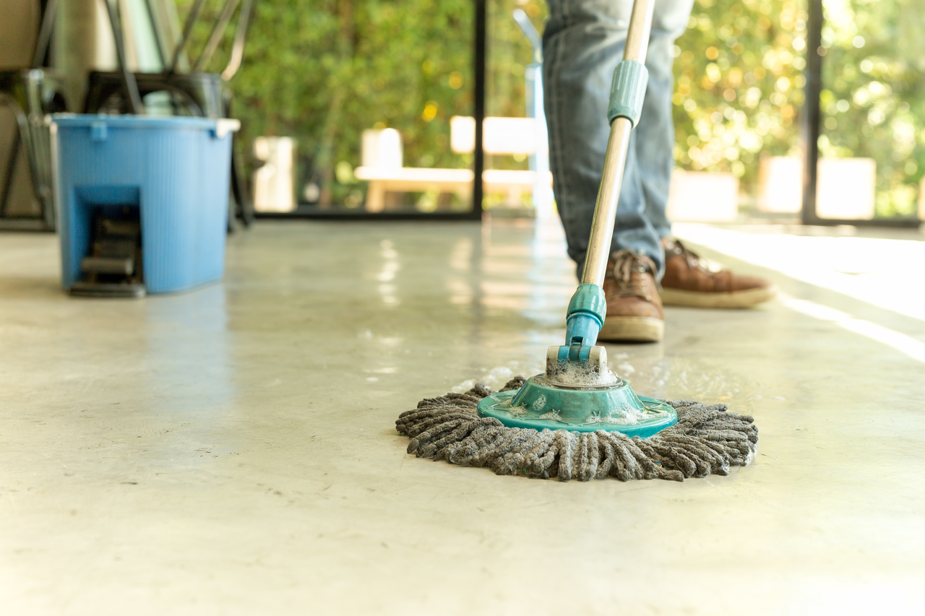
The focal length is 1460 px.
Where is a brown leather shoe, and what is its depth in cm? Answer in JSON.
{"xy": [707, 282], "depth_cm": 229.9}
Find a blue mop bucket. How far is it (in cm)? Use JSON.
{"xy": [150, 186], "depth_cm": 239.3}
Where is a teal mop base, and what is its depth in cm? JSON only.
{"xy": [578, 408], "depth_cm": 133.4}
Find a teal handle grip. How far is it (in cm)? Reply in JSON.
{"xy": [628, 91], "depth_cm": 146.1}
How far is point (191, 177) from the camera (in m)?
2.48
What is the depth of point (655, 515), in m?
1.19
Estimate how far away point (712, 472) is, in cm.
129.0
